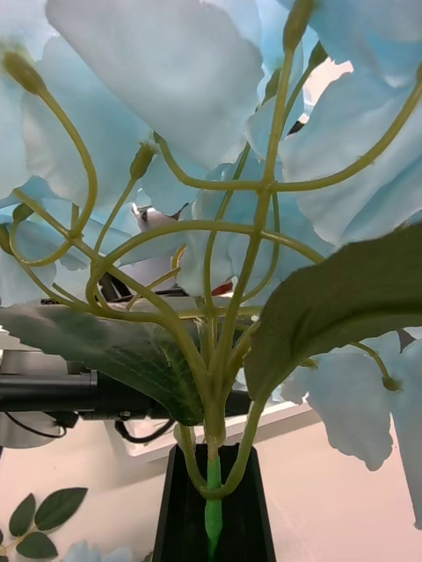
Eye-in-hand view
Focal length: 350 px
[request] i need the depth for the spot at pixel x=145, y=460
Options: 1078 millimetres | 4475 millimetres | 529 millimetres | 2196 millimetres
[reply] 529 millimetres
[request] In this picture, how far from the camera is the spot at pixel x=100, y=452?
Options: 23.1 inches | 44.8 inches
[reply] 23.1 inches
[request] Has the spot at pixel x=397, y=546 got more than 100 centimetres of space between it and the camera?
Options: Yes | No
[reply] No
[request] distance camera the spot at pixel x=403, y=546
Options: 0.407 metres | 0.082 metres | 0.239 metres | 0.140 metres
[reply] 0.407 metres
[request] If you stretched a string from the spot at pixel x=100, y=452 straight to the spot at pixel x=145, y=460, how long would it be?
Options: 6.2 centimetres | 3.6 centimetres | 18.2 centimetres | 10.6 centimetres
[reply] 10.6 centimetres
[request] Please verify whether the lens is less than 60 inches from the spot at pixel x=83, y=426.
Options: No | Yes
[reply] Yes
